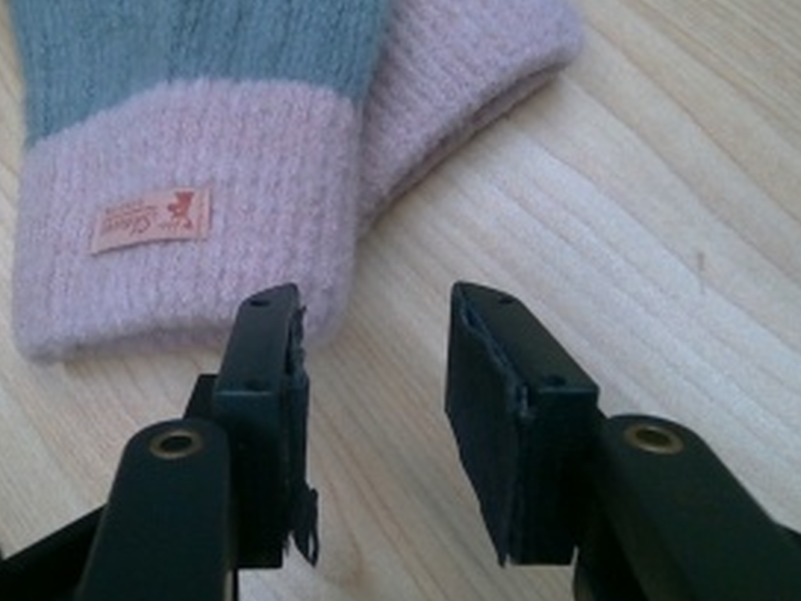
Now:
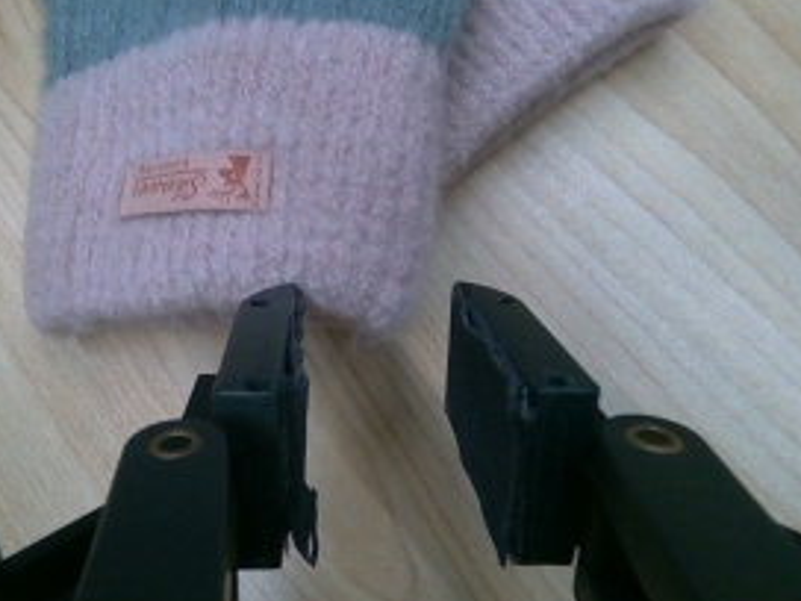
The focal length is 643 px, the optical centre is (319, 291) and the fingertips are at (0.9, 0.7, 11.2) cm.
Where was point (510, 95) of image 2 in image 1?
[421, 136]
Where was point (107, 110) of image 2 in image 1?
[80, 164]
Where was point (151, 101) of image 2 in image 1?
[114, 154]
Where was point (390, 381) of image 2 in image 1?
[332, 387]
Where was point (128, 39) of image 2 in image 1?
[96, 103]
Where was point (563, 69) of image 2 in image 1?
[465, 112]
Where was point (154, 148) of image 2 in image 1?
[117, 193]
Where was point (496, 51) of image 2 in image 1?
[407, 100]
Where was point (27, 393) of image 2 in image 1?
[16, 414]
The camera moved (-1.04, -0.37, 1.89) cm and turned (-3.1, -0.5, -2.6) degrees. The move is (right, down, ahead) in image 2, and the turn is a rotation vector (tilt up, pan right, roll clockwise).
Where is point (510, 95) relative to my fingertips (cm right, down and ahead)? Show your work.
Same point in image 1: (421, 136)
Lens distortion: small
Corrected for the turn = (421, 136) rotated by (3.1, 0.5, 2.6) degrees = (436, 103)
Disparity in x = 436 - 510 = -74 px
Pixels from centre = 436 - 319 = 117 px
Depth = (focal length * move right - pixels from centre * move ahead) / disparity = (643 * (-1.04) - 117 * 1.89) / (-74) = (-668.72 - 221.13) / (-74) = -889.85 / (-74) = 12.0 cm
Right of the camera = (x - centre x) * depth / focal length = (510 - 319) * 12.0 / 643 = 3.6 cm
Down from the camera = (y - centre y) * depth / focal length = (95 - 291) * 12.0 / 643 = -3.7 cm
From the fingertips = (right, down, depth) - fingertips = (3.6, -3.7, 12.0) - (0.9, 0.7, 11.2) = (2.7, -4.4, 0.8) cm
Between the fingers? no
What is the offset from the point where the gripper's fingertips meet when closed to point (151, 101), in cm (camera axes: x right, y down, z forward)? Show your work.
Same point in image 1: (114, 154)
Lens distortion: small
Corrected for the turn = (114, 154) rotated by (3.1, 0.5, 2.6) degrees = (125, 108)
Disparity in x = 125 - 151 = -26 px
Pixels from centre = 125 - 319 = -194 px
Depth = (focal length * move right - pixels from centre * move ahead) / disparity = (643 * (-1.04) - (-194) * 1.89) / (-26) = (-668.72 - (-366.66)) / (-26) = -302.06 / (-26) = 11.6 cm
Right of the camera = (x - centre x) * depth / focal length = (151 - 319) * 11.6 / 643 = -3.0 cm
Down from the camera = (y - centre y) * depth / focal length = (101 - 291) * 11.6 / 643 = -3.4 cm
From the fingertips = (right, down, depth) - fingertips = (-3.0, -3.4, 11.6) - (0.9, 0.7, 11.2) = (-3.9, -4.1, 0.4) cm
Between the fingers? no
